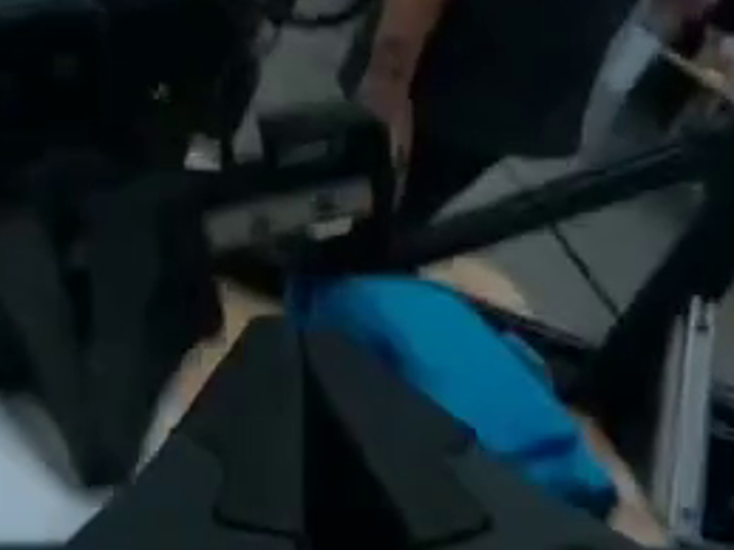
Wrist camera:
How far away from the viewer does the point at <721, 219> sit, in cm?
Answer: It's roughly 61 centimeters from the lens.
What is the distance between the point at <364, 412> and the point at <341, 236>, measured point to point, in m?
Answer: About 0.20 meters.
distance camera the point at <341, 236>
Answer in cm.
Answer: Close to 28 centimeters.
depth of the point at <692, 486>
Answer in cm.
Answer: That's 61 centimeters.
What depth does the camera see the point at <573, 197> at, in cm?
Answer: Approximately 59 centimeters.
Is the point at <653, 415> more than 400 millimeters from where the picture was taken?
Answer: yes
